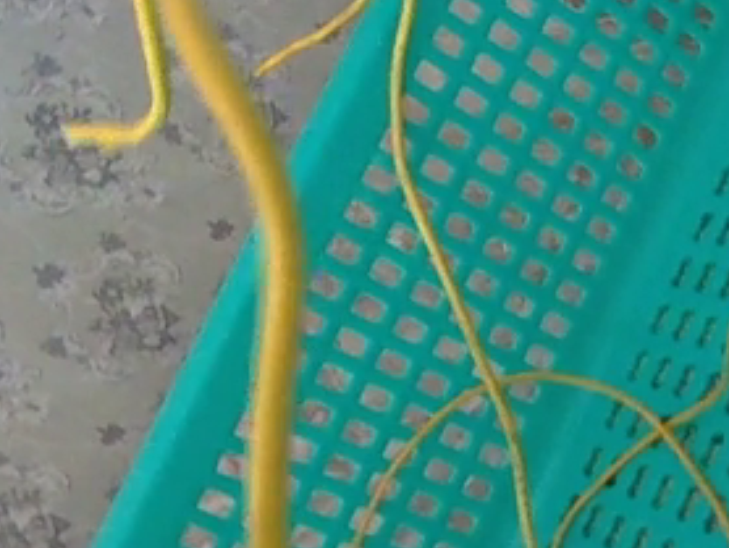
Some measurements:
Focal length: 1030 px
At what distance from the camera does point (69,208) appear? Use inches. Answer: 19.3 inches
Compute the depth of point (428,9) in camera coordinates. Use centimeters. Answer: 27.4 centimeters
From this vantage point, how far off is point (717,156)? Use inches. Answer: 11.8 inches
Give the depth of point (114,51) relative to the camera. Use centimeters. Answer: 48.8 centimeters
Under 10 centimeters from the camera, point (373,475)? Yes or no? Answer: no
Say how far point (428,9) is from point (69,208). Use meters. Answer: 0.268 meters
